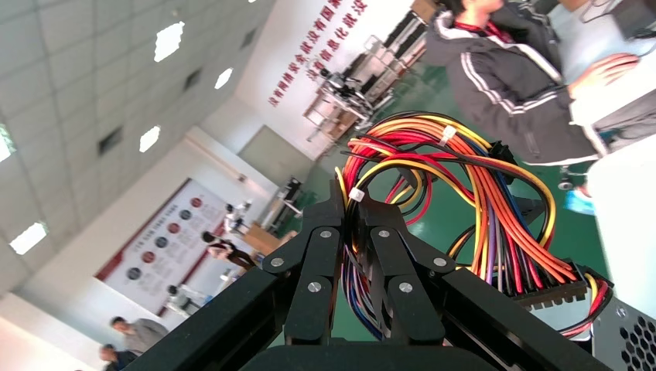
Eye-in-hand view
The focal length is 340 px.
Distance of the point at (562,104) from the lens in m?
The depth is 1.21 m.
Distance of the point at (547,116) from the lens in m?
The depth is 1.26 m.
Distance of the point at (583,88) from the lens in m?
The depth is 1.12 m.
Distance of the point at (639,27) from the lens in m?
The depth is 1.07 m.
Distance of the point at (570,158) from the lens in m?
The depth is 1.35 m.
Distance of the point at (93,299) from the lens in m?
The depth is 4.68 m.
So how far away from us is the point at (565,93) in this picture in m?
1.18 m, roughly.
